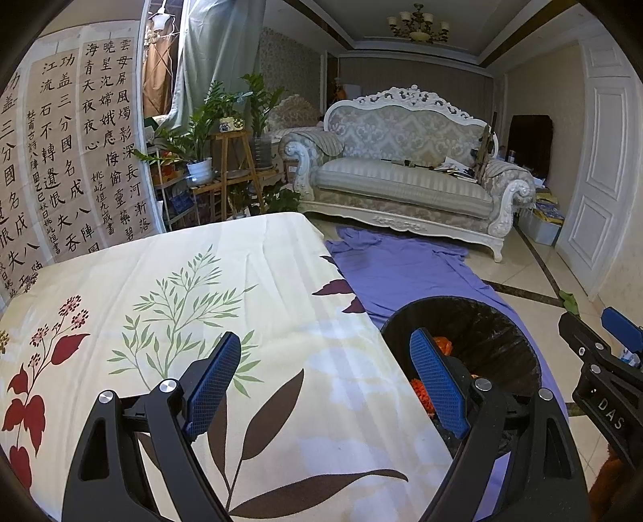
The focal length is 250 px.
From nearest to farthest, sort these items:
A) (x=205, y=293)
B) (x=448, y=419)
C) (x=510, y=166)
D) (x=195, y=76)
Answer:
(x=448, y=419)
(x=205, y=293)
(x=195, y=76)
(x=510, y=166)

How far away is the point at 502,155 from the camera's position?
2944 mm

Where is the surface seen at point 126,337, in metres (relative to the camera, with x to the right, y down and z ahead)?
(-0.234, 0.079, 0.212)

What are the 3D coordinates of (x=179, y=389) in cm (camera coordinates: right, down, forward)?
(-4.9, 4.0, 6.6)

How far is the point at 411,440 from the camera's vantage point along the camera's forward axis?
5.77 inches

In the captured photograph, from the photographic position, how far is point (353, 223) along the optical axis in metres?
1.857

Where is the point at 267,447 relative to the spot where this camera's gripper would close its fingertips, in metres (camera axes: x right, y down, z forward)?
(-0.042, 0.096, 0.013)

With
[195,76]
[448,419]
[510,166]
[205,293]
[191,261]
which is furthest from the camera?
[510,166]

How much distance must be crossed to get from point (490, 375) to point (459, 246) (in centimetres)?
148.0

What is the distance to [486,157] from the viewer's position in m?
1.531

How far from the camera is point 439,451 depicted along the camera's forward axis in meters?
0.135

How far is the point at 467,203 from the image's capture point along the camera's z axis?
1.378 meters

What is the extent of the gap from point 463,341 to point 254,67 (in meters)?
2.169

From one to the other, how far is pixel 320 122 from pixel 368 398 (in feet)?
13.935

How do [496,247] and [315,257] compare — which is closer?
[315,257]

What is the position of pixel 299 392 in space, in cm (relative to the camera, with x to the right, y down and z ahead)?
(-2.1, 10.1, 18.5)

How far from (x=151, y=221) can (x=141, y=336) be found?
110.9cm

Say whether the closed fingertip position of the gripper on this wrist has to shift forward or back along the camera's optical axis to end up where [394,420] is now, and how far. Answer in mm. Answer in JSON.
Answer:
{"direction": "forward", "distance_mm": 32}

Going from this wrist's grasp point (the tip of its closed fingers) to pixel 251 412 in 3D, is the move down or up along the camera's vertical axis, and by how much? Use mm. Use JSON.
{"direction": "down", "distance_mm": 80}

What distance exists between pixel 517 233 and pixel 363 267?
6.159 ft

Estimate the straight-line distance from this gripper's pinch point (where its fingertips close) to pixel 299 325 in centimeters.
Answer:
12.0

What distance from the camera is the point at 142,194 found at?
92.9cm

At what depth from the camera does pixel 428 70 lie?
356.5 centimetres

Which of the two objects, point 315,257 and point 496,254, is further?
point 496,254

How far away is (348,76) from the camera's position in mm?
4226

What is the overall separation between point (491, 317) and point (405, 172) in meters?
1.385

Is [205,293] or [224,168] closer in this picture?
[205,293]
